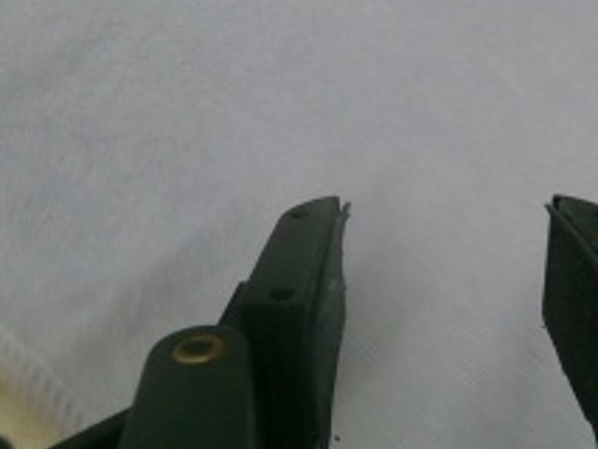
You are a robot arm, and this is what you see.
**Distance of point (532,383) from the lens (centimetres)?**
About 14.6 cm

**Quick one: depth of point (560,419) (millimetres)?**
About 143 mm

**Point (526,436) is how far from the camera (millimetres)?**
About 140 mm

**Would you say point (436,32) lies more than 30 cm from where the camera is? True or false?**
False

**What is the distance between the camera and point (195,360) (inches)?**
About 2.8 in

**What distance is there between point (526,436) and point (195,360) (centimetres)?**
About 10.2 cm

